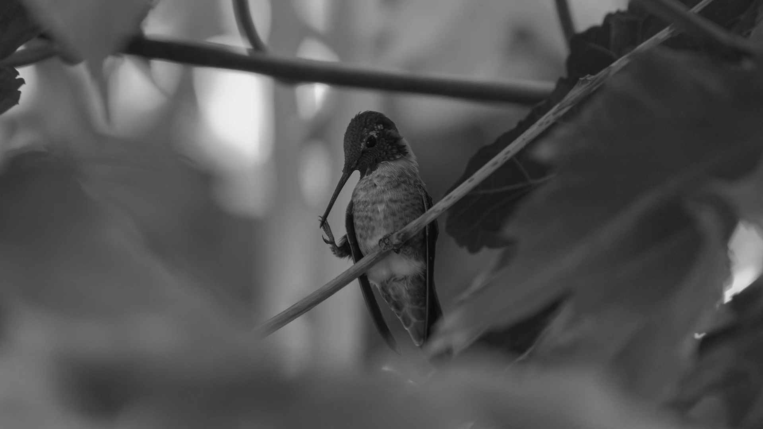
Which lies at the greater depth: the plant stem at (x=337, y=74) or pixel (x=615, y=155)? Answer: plant stem at (x=337, y=74)
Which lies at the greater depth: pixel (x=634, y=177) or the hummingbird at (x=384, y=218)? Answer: hummingbird at (x=384, y=218)
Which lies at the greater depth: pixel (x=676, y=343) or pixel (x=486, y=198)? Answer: pixel (x=486, y=198)
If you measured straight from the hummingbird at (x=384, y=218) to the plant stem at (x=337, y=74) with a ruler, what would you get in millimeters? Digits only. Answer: 57
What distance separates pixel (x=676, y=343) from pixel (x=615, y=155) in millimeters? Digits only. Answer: 46
